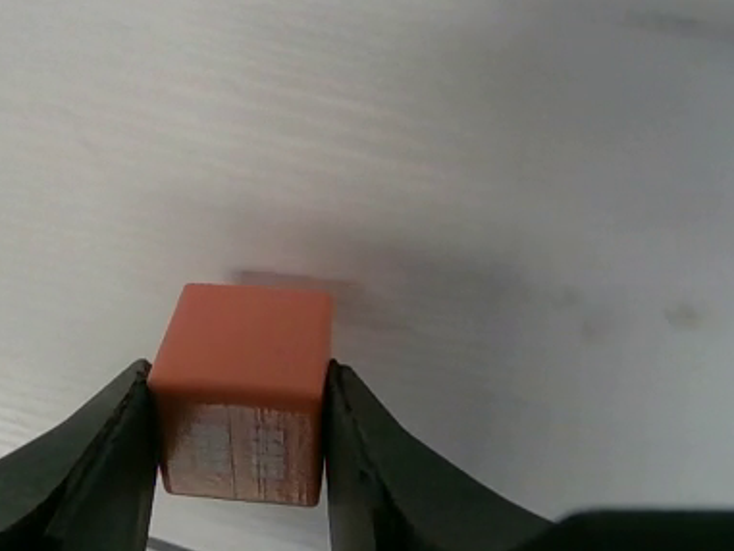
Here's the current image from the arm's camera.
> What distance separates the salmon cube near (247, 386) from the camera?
~12.2 cm
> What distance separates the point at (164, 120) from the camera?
~14.9 cm
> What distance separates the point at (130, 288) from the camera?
~17.0 cm
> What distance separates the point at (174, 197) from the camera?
~15.7 cm
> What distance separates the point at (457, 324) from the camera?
~15.7 cm
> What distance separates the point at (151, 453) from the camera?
~12.5 cm
